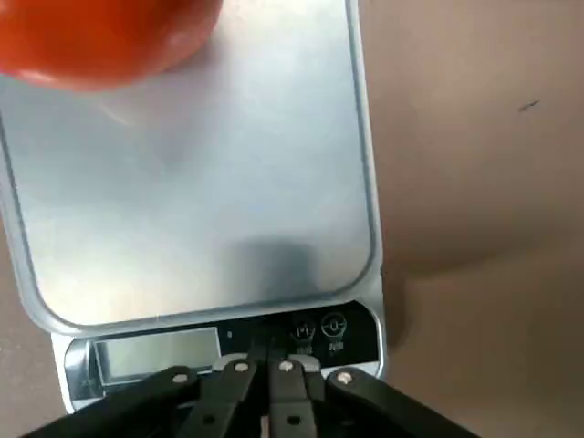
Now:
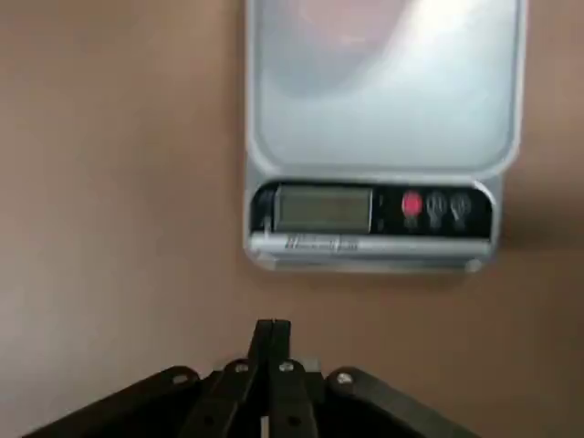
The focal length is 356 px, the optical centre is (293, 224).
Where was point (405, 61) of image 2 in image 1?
[217, 169]
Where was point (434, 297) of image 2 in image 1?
hidden
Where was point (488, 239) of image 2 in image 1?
[376, 359]
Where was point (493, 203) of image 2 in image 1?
[373, 315]
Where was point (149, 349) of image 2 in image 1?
out of view
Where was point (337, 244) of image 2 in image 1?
hidden
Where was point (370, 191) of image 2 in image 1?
[213, 326]
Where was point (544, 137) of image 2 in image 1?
[438, 209]
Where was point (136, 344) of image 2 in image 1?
out of view
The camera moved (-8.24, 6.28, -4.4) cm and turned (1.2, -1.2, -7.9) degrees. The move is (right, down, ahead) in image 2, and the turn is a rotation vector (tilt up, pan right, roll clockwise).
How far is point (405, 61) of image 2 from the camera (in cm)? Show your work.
In image 1: (217, 169)
Lens distortion: small
Corrected for the turn = (217, 169) rotated by (-1.2, 1.2, 7.9) degrees = (233, 167)
Disparity in x = 233 - 405 = -172 px
Pixels from centre = 233 - 293 = -60 px
Depth = (focal length * move right - pixels from centre * move ahead) / disparity = (356 * (-8.24) - (-60) * (-4.4)) / (-172) = (-2933.44 - 264) / (-172) = -3197.44 / (-172) = 18.6 cm
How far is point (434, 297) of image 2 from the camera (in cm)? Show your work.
In image 1: hidden, so can't triangulate
Estimated depth: about 23.0 cm
